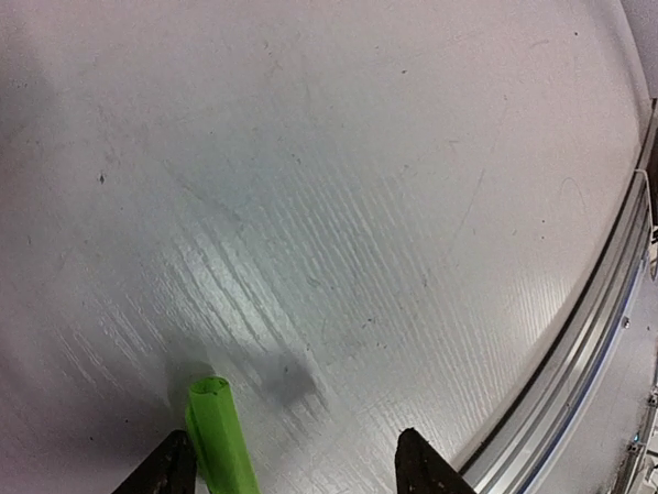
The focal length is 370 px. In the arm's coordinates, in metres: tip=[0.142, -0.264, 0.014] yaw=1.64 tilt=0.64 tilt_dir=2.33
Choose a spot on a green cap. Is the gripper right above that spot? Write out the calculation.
Green cap: at (214, 426)
Going straight down, the gripper lands at: (272, 421)
Offset right in the image ~ -0.021 m
Offset up in the image ~ 0.010 m
Image right, in the arm's axes = (cos(yaw), sin(yaw)) = (cos(1.64), sin(1.64)) = (-0.069, 0.998)
Image up, in the arm's axes = (-sin(yaw), cos(yaw)) = (-0.998, -0.069)
Move = offset right * image right + offset up * image up = -0.021 * (-0.069, 0.998) + 0.010 * (-0.998, -0.069) = (-0.009, -0.022) m
New position = tip + move = (0.142, -0.264) + (-0.009, -0.022) = (0.133, -0.286) m
Length of the move = sqrt((-0.009)**2 + (-0.022)**2) = 0.024 m
Lined up (within 0.02 m)? 0.024 >= 0.02, so no
